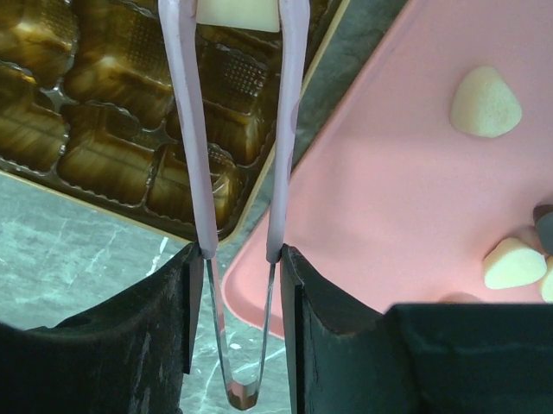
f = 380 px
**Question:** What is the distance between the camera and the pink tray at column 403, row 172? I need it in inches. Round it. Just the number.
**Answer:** 9

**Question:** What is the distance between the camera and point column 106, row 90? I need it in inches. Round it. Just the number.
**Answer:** 6

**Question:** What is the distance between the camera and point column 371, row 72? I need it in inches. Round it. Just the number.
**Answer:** 7

